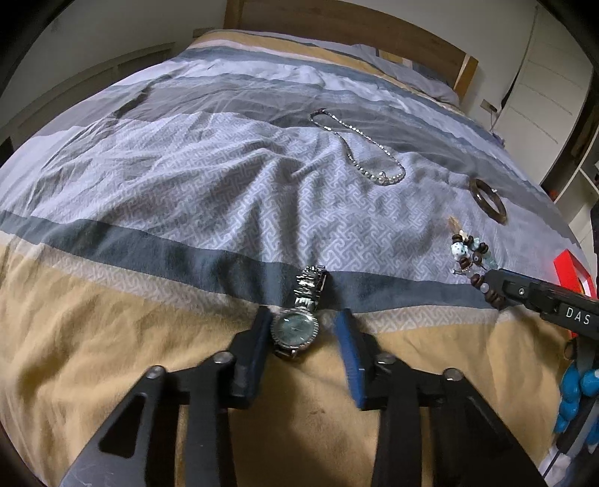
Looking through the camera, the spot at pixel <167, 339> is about 3in away.
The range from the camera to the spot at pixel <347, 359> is 3in.
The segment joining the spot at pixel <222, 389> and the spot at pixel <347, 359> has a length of 2in.
